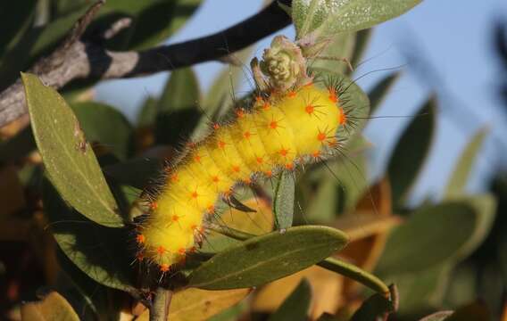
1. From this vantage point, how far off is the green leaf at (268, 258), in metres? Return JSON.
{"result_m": 0.27}
